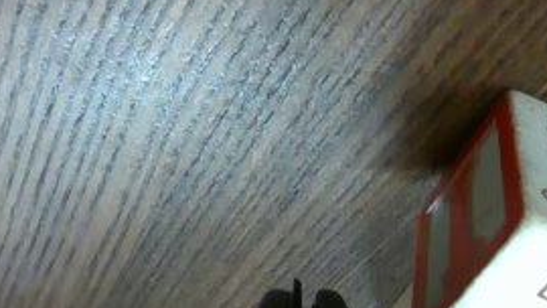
depth from camera for pixel <515, 187>
A. 15 cm
B. 4 cm
C. 28 cm
D. 8 cm
-> D. 8 cm
depth from camera for pixel <286, 187>
A. 12 cm
B. 25 cm
C. 6 cm
D. 3 cm
-> A. 12 cm
depth from camera for pixel <254, 53>
A. 10 cm
B. 5 cm
-> A. 10 cm
depth from camera for pixel <357, 108>
A. 11 cm
B. 7 cm
-> A. 11 cm
depth from camera for pixel <321, 69>
A. 10 cm
B. 20 cm
-> A. 10 cm
depth from camera for pixel <523, 90>
A. 27 cm
B. 6 cm
C. 16 cm
D. 10 cm
-> D. 10 cm
